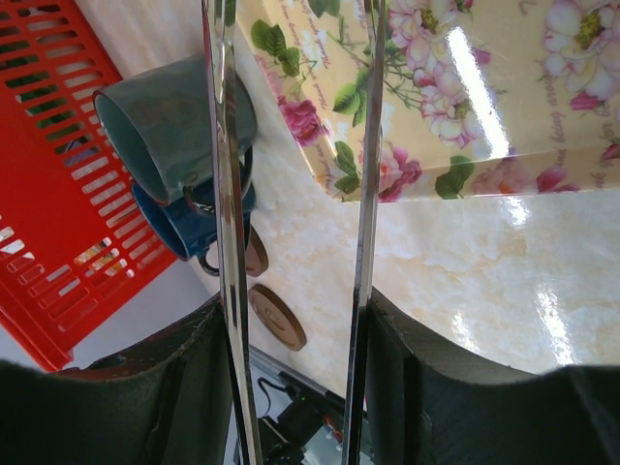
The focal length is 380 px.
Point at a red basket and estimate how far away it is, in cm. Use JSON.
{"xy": [80, 249], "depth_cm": 40.8}
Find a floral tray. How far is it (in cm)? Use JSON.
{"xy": [502, 89], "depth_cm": 14.7}
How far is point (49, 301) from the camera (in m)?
0.387
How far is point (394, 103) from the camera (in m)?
0.187
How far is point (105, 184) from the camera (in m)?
0.428
